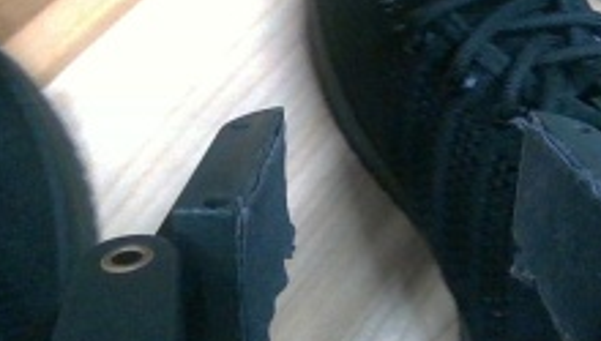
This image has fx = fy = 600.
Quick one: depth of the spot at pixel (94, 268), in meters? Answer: Looks like 0.073 m.
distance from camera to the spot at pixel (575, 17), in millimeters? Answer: It's roughly 155 mm from the lens.
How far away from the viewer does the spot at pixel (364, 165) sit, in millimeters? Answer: The camera is 225 mm from the spot at pixel (364, 165).
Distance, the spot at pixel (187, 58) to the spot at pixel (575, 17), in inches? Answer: About 6.0 in.
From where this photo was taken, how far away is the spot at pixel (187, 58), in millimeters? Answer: Its depth is about 247 mm.
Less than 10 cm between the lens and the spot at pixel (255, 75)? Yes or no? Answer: No.
